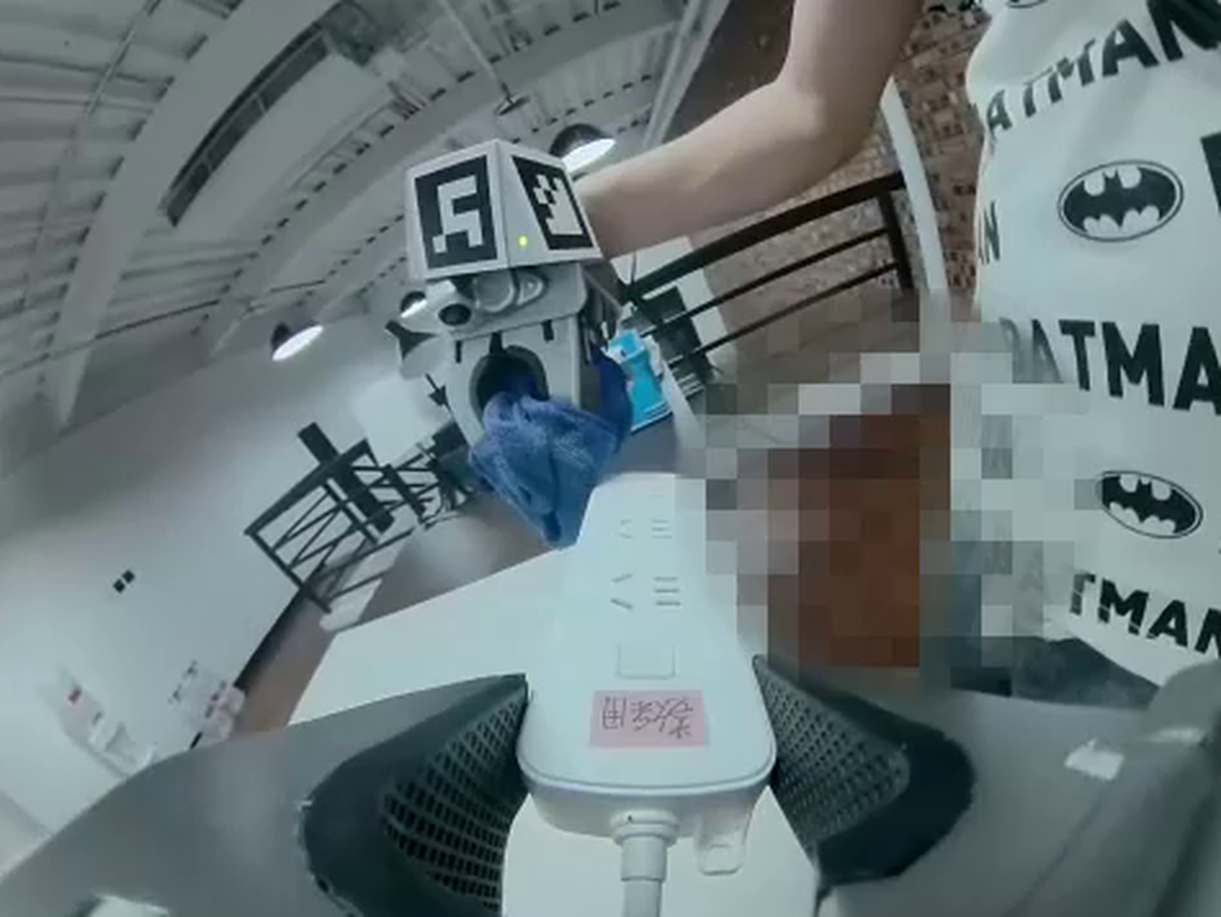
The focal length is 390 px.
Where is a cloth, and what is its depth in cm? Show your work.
Position in the image: (544, 454)
Edge pixels: (485, 405), (606, 464)
Span in pixels = sqrt((606 - 485)**2 + (464 - 405)**2) = 135 px
Physical span ~ 7.3 cm
Distance = focal length * physical span / span in pixels = 390 * 7.3 / 135 = 21.1 cm
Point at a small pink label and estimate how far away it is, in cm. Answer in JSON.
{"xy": [624, 717], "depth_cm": 8.9}
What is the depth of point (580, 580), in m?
0.130
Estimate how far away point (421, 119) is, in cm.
222.5
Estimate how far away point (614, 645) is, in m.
0.108
